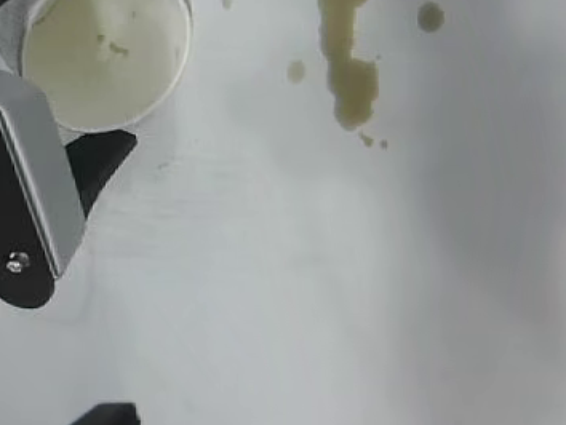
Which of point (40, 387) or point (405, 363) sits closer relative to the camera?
point (405, 363)

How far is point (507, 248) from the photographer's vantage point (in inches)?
13.00

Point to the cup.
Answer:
[106, 43]

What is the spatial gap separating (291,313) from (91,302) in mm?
155

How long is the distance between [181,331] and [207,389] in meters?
0.035

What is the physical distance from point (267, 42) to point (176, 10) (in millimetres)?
59

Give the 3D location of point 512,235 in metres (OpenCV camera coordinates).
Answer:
(0.094, 0.009, 0.328)

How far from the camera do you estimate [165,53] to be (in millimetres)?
437

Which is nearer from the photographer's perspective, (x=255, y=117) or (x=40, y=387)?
(x=255, y=117)

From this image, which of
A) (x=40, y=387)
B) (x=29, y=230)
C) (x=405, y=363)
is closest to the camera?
(x=29, y=230)

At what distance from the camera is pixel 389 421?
0.380m

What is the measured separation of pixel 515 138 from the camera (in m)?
0.321

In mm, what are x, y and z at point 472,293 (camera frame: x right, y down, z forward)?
(81, 34, 344)

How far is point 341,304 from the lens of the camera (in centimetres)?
38.9

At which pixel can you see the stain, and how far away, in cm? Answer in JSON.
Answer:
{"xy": [350, 43], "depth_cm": 36.4}

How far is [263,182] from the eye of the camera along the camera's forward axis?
41.0 centimetres

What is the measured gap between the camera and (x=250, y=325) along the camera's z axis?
1.406 ft

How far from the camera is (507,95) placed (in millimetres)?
320

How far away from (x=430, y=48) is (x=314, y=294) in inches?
5.20
